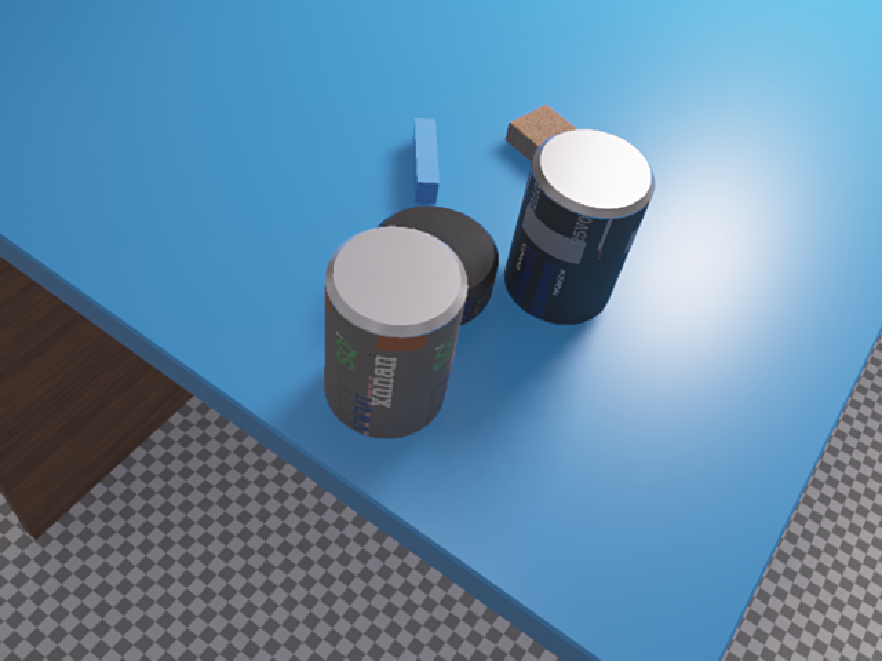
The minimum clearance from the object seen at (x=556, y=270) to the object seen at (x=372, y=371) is 7 cm.
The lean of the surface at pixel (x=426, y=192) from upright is 0 degrees.
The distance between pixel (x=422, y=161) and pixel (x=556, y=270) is 15 cm.
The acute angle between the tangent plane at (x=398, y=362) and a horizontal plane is 90 degrees.
